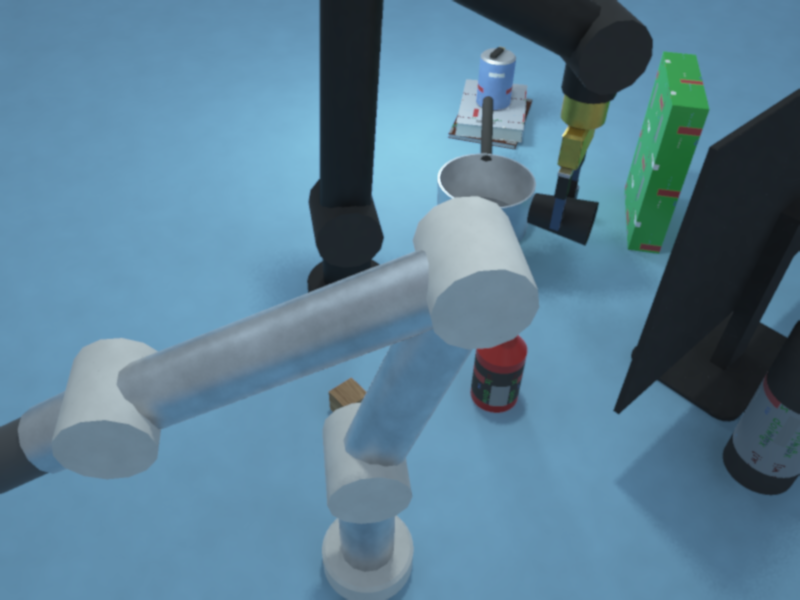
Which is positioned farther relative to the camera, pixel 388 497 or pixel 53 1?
pixel 53 1

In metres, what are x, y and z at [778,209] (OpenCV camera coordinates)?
(0.453, -0.108, 0.843)

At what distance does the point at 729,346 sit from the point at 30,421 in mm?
878

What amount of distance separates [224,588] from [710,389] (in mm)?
698

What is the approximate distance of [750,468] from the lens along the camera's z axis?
872 millimetres

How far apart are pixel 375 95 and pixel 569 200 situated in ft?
1.224

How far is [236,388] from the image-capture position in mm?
538

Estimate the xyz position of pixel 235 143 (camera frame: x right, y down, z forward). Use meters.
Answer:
(-0.344, -0.328, 1.474)

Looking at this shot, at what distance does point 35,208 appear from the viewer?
1296 millimetres

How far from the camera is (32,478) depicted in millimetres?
590

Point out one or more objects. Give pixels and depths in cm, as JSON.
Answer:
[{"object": "box", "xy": [664, 150], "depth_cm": 110.0}, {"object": "cup", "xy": [571, 217], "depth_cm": 108.1}]

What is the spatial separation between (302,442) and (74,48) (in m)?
1.385

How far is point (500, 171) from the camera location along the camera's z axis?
1.297 meters

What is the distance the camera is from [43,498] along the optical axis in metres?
0.864

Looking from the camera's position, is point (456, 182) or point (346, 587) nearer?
point (346, 587)

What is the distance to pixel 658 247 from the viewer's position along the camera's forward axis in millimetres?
1223

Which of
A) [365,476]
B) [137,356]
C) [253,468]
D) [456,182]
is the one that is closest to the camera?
[137,356]

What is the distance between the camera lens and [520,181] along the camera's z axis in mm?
1276
